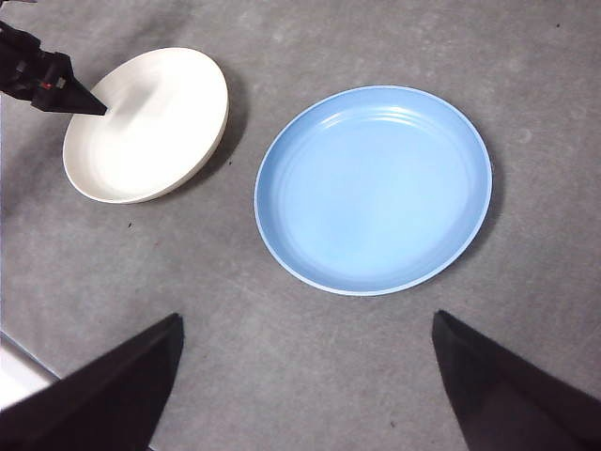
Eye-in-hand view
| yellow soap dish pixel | yellow soap dish not visible |
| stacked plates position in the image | not in view |
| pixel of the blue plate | (373, 189) |
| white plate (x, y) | (146, 121) |
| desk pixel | (281, 377) |
